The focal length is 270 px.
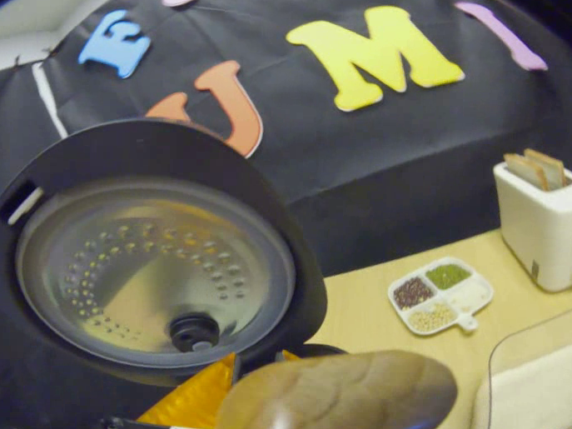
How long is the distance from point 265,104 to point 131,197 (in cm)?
56.9

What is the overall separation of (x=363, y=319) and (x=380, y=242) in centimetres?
27.1

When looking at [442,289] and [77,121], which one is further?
[77,121]

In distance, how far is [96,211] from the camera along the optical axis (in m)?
0.11

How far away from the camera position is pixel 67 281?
12.1 centimetres

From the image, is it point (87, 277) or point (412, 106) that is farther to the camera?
point (412, 106)

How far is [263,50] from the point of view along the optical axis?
0.55 metres

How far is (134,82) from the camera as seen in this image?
23.60 inches

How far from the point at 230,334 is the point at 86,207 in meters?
0.14

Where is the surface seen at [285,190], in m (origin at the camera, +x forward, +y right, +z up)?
(0.653, -0.001, 0.067)

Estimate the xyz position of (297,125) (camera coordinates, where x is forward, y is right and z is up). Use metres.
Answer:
(0.601, 0.032, 0.239)

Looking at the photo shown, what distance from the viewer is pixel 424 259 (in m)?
0.50

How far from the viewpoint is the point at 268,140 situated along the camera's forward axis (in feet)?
2.05

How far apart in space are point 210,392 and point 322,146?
59.5 centimetres

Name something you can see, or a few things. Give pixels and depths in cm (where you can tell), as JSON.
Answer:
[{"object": "light wooden table", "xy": [375, 321], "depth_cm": 40.1}, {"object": "wooden spoon", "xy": [334, 412]}, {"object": "white toaster", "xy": [546, 221]}, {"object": "rice cooker", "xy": [149, 271], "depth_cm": 13.8}]

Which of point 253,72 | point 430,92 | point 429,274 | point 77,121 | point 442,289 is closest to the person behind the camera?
point 442,289

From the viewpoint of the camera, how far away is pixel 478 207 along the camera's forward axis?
54.5cm

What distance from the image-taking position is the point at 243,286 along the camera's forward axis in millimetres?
158
